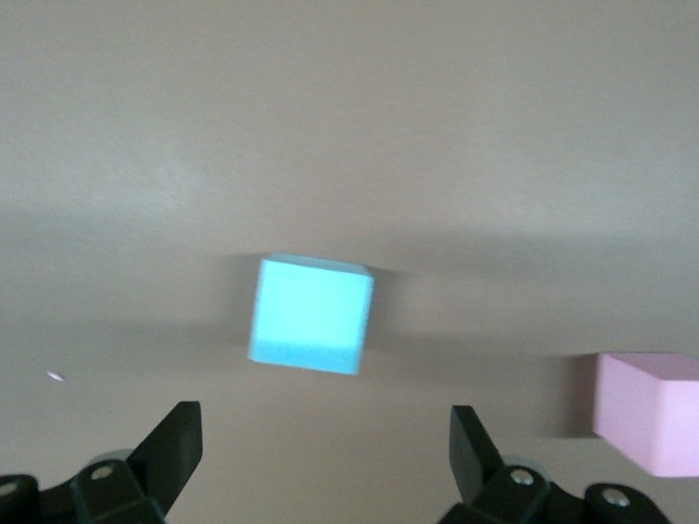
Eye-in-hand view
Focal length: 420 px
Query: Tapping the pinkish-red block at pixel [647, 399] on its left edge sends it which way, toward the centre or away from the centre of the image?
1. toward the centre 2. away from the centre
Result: 2. away from the centre
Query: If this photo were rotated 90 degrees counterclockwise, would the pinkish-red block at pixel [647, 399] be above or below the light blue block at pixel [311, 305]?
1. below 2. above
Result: 2. above
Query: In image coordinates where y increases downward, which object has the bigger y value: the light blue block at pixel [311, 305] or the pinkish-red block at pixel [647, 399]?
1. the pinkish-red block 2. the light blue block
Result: 1. the pinkish-red block
